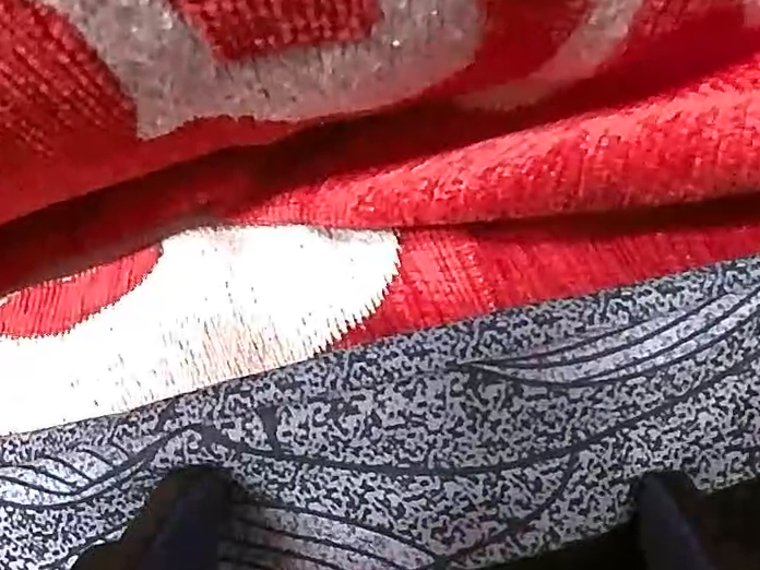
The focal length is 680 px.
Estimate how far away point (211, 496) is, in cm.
10.6
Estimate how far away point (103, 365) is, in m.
0.12
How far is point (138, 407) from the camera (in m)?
0.12
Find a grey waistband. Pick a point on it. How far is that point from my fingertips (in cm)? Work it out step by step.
Where the fingertips would meet: at (421, 472), depth ~ 13.1 cm
Grey waistband: at (488, 439), depth ~ 12.0 cm
Ahead = object depth - fingertip depth = 12.0 - 13.1 = -1.1 cm
Right of the fingertips ~ 1.2 cm
Down from the fingertips ~ -0.9 cm
Distance = sqrt(ahead**2 + right**2 + down**2) = sqrt((-1.1)**2 + 1.2**2 + (-0.9)**2) = 1.9 cm
